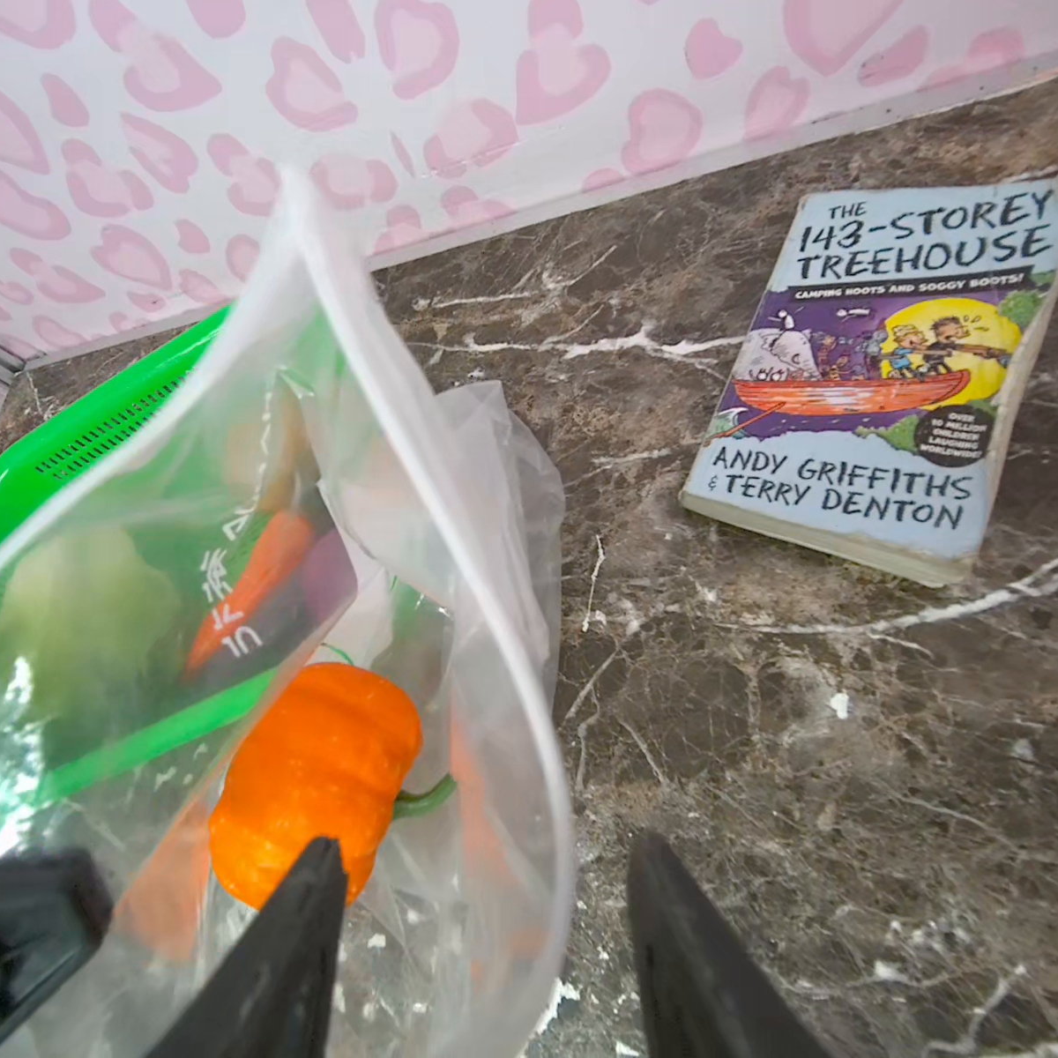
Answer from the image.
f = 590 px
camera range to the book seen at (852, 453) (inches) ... 11.6
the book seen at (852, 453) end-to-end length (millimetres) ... 201
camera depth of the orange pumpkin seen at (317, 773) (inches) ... 7.0
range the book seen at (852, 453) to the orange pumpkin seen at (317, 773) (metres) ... 0.282
